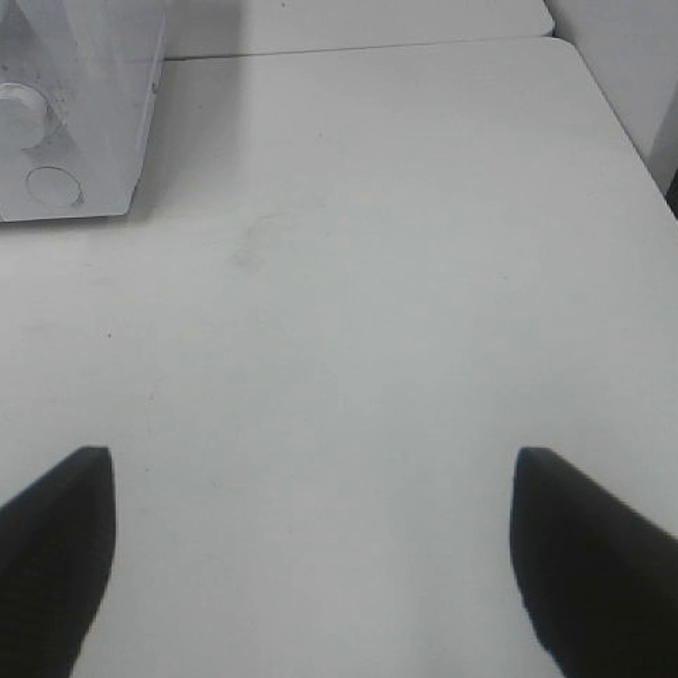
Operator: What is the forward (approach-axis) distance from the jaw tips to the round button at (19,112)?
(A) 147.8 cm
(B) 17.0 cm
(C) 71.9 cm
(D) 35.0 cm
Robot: D
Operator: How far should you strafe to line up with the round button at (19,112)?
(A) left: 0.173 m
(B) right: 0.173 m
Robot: A
